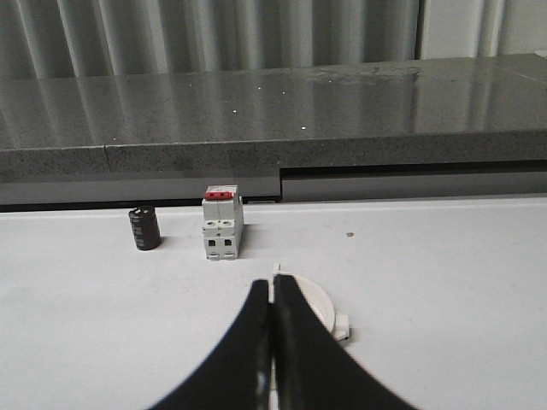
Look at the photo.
[request] Need to know if point (89,224) is further from the camera than point (91,46). Return JSON.
[reply] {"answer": false}
[request] Distance of point (272,348) from camera < 4 cm? Return JSON.
[reply] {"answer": false}
[request] What distance is point (220,332) from the camera at? (in centimetres) Return JSON.
[reply] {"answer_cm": 37.0}
[request] Tell me the distance from the viewpoint to point (433,288). (in centimetres) Return JSON.
[reply] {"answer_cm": 40.6}
